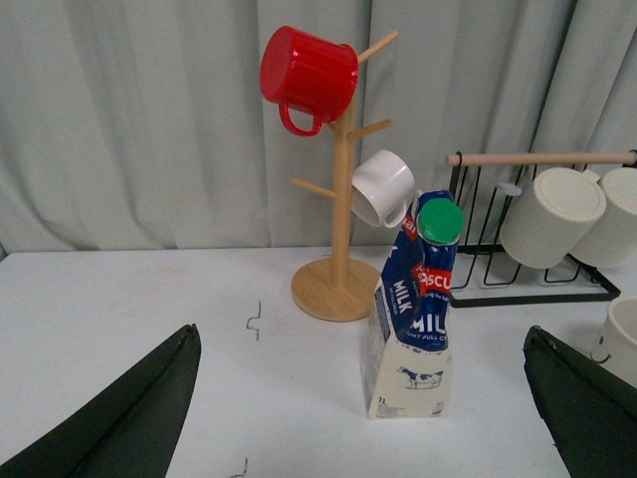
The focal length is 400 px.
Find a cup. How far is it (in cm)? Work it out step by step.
Position in the image: (309, 75)
Opposite edges: (290, 131), (320, 38)
Size in pixels = sqrt((320 - 290)^2 + (131 - 38)^2) = 98 px
Actual size ≈ 8.1 cm
Depth = focal length * actual size / size in pixels = 400 * 8.1 / 98 = 33.1 cm
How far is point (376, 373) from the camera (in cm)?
33.6
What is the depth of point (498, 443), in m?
0.342
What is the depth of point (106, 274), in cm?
56.3
